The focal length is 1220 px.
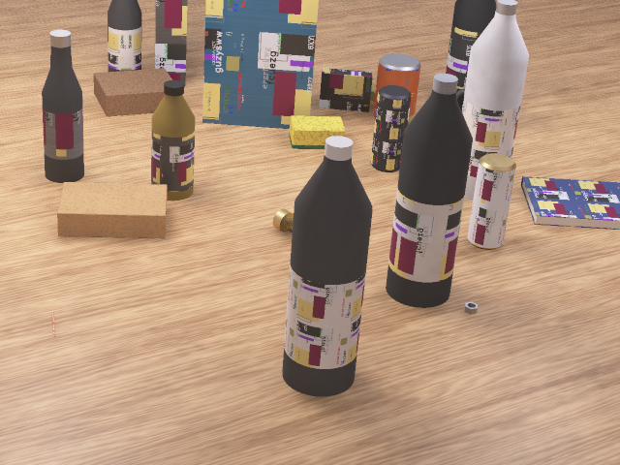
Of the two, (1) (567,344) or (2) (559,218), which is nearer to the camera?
(1) (567,344)

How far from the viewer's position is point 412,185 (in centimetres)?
155.0

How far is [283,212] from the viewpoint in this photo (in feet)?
5.80

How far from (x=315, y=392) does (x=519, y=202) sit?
2.059ft

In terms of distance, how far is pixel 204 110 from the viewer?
2088 mm

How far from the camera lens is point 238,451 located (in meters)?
1.34

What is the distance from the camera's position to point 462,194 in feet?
5.14

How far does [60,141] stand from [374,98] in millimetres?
644

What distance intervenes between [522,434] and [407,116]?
68.9cm

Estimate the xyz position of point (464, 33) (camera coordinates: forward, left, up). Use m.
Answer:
(2.166, -0.275, 0.354)

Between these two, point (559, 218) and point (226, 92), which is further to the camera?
point (226, 92)

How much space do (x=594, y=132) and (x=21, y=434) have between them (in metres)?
1.25

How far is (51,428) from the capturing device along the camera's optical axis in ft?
4.43

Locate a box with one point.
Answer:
[112, 210]

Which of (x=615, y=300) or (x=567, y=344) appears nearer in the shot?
(x=567, y=344)

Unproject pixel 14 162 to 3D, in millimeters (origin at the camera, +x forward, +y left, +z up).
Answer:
(1918, 466, 111)

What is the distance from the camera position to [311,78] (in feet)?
6.75

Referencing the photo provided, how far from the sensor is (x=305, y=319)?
1392 mm

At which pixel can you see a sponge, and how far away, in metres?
[314,131], 2.021 metres
